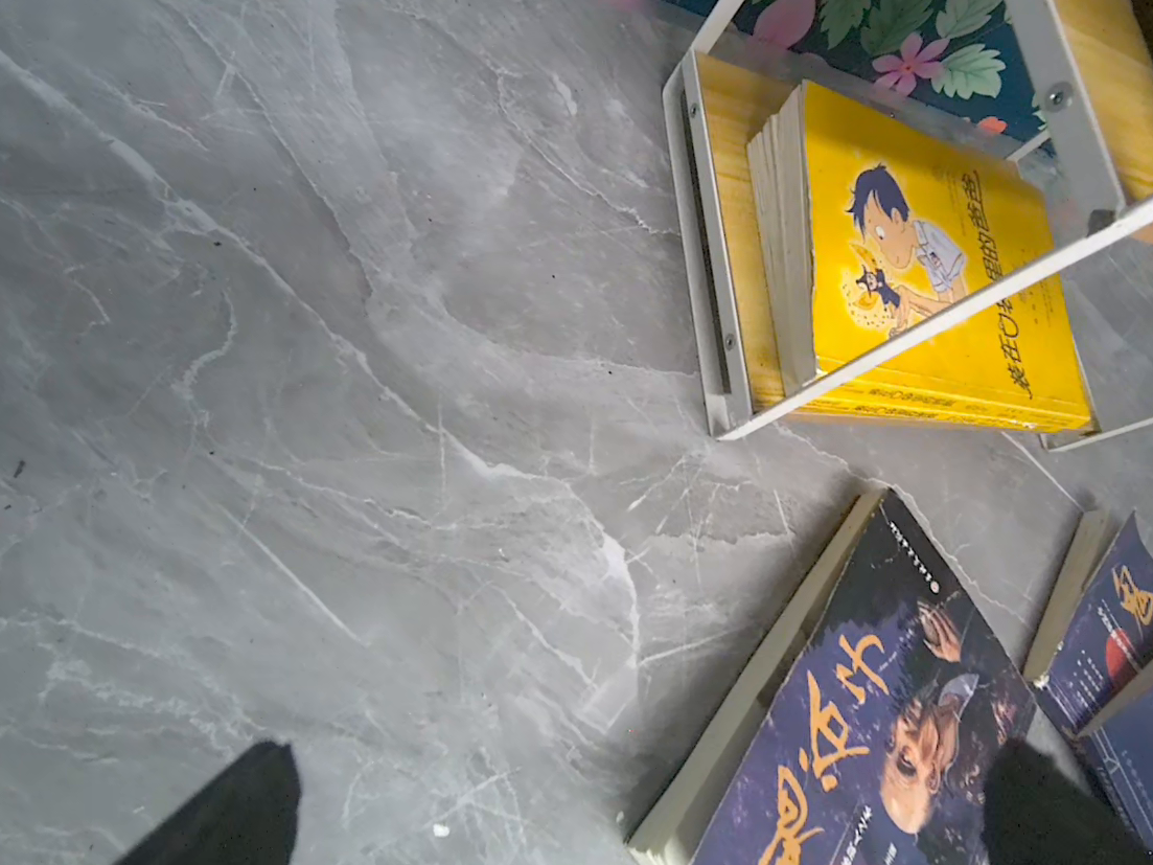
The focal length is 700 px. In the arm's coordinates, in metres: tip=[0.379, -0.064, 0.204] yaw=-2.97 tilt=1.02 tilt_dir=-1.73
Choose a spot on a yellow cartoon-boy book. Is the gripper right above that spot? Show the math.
Yellow cartoon-boy book: at (908, 257)
Spot straight below the gripper: (384, 777)
Gap right in the image ≈ 0.218 m
Gap up in the image ≈ 0.225 m
Image right, in the arm's axes = (cos(yaw), sin(yaw)) = (cos(-2.97), sin(-2.97)) = (-0.985, -0.171)
Image up, in the arm's axes = (-sin(yaw), cos(yaw)) = (0.171, -0.985)
Move = gap right · image right + gap up · image up = 0.218 · (-0.985, -0.171) + 0.225 · (0.171, -0.985) = (-0.176, -0.259) m
Goal = tip + move = (0.379, -0.064) + (-0.176, -0.259) = (0.203, -0.323) m
Length of the move = √((-0.176)² + (-0.259)²) = 0.313 m
Lined up (within 0.02 m)? 0.313 ≥ 0.02, so no
